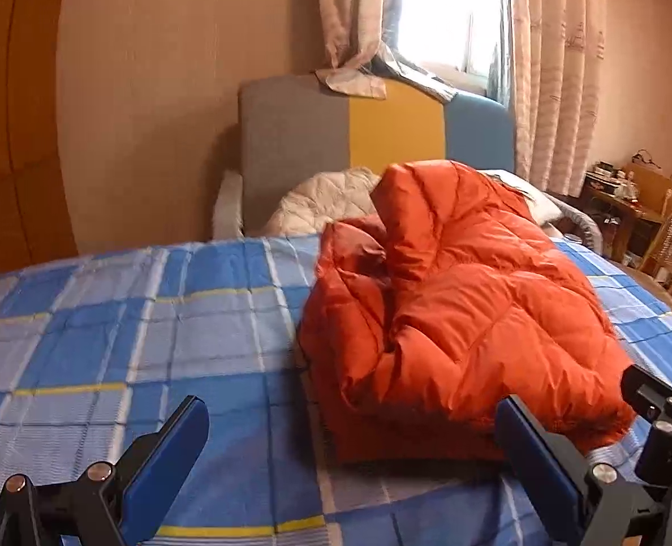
distance camera to the spot at pixel (447, 469): 0.2 m.
lens-to-spot at pixel (359, 100) distance: 1.1 m.
the spot at pixel (487, 219) distance from lens: 0.3 m.
